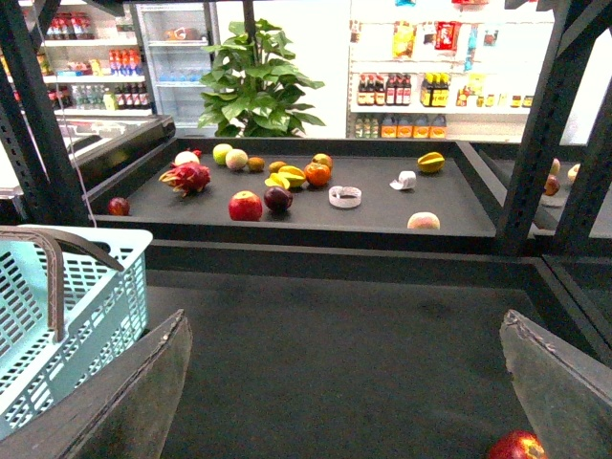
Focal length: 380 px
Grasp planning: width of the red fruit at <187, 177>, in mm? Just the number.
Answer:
90
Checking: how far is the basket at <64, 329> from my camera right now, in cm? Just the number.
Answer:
42.2
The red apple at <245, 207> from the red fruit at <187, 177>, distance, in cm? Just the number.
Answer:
26.8
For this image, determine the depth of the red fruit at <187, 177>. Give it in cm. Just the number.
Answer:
115.3
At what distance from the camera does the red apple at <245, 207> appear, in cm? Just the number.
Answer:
100.5
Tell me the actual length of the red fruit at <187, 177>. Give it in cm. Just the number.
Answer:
12.8
